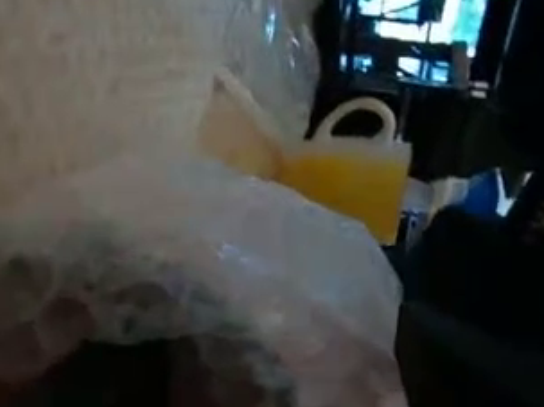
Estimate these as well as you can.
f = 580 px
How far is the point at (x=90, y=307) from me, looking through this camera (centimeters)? 8.8 centimeters, roughly.
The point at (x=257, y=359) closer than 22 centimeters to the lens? yes
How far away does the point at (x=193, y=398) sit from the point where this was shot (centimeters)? About 9.6 centimeters from the camera.
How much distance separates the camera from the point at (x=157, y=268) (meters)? Estimated at 0.089 meters.
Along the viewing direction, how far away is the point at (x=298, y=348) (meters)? Roughly 0.098 meters.
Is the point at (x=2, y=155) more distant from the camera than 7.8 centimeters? yes
